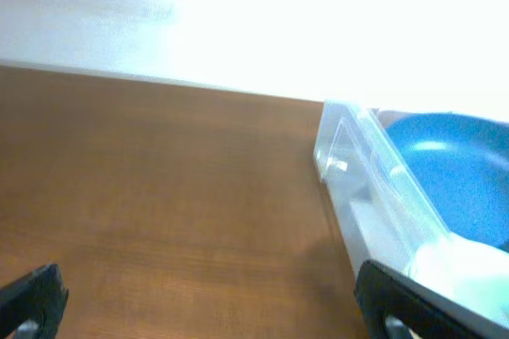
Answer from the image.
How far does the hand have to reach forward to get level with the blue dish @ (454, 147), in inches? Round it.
11 in.
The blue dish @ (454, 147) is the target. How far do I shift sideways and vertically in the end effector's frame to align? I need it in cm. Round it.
31 cm right; 7 cm down.
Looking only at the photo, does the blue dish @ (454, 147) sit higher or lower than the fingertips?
Higher.
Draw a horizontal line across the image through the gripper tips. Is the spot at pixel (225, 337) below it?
Yes.
